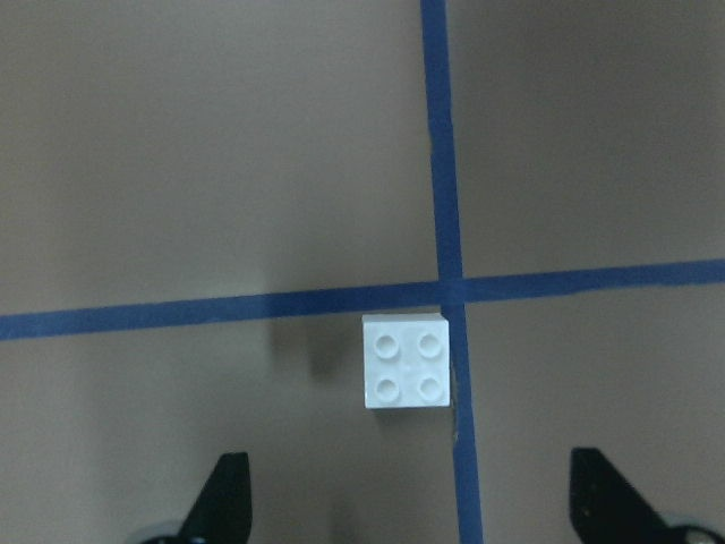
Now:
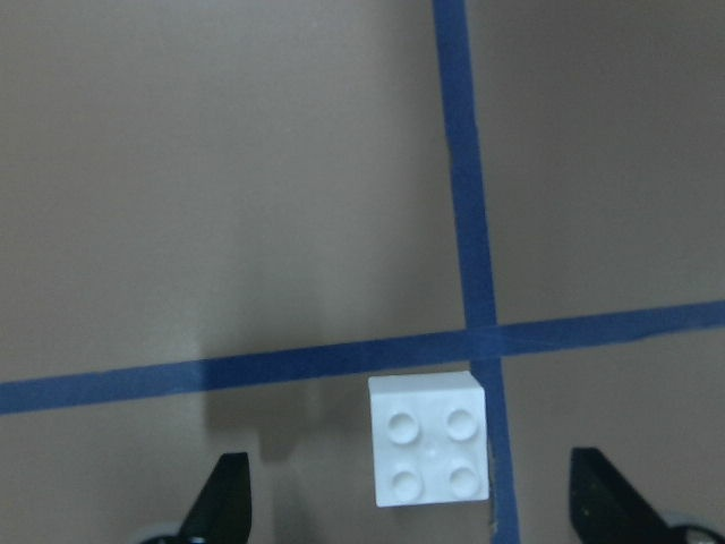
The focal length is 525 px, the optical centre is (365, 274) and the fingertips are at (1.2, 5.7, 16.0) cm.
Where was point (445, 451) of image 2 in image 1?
[418, 366]
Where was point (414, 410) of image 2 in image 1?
[395, 334]
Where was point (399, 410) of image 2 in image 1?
[384, 334]
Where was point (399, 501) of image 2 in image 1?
[382, 404]
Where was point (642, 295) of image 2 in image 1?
[574, 259]
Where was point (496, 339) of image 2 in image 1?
[461, 289]
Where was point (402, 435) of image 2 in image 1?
[386, 352]
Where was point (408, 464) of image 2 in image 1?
[390, 374]
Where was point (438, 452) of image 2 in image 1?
[413, 367]
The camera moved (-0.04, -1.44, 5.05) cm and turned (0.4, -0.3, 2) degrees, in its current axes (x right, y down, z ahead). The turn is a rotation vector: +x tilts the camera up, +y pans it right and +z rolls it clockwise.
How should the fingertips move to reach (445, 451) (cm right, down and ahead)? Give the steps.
Match in image 1: (418, 366)
Lens distortion: small
With the camera's turn undone = (418, 366) rotated by (-0.4, 0.3, -2) degrees = (424, 368)
Shift in y = 368 - 451 = -83 px
Pixels from centre = 368 - 274 = 94 px
Depth = (focal length * move down - pixels from centre * move ahead) / shift = (525 * (-1.44) - 94 * 5.05) / (-83) = (-756 - 474.7) / (-83) = -1230.7 / (-83) = 14.8 cm
Right of the camera = (x - centre x) * depth / focal length = (445 - 365) * 14.8 / 525 = 2.3 cm
Down from the camera = (y - centre y) * depth / focal length = (451 - 274) * 14.8 / 525 = 5.0 cm
Offset = (right, down, depth) - fingertips = (2.3, 5.0, 14.8) - (1.2, 5.7, 16.0) = (1.1, -0.7, -1.2) cm
If I closed now, would that point be between the fingertips? yes
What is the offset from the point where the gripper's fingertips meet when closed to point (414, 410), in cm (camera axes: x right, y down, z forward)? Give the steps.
Match in image 1: (395, 334)
Lens distortion: small
With the camera's turn undone = (395, 334) rotated by (-0.4, 0.3, -2) degrees = (400, 337)
Shift in y = 337 - 410 = -73 px
Pixels from centre = 337 - 274 = 63 px
Depth = (focal length * move down - pixels from centre * move ahead) / shift = (525 * (-1.44) - 63 * 5.05) / (-73) = (-756 - 318.15) / (-73) = -1074.15 / (-73) = 14.7 cm
Right of the camera = (x - centre x) * depth / focal length = (414 - 365) * 14.7 / 525 = 1.4 cm
Down from the camera = (y - centre y) * depth / focal length = (410 - 274) * 14.7 / 525 = 3.8 cm
Offset = (right, down, depth) - fingertips = (1.4, 3.8, 14.7) - (1.2, 5.7, 16.0) = (0.2, -1.9, -1.3) cm
If I closed now, would that point be between the fingertips? no
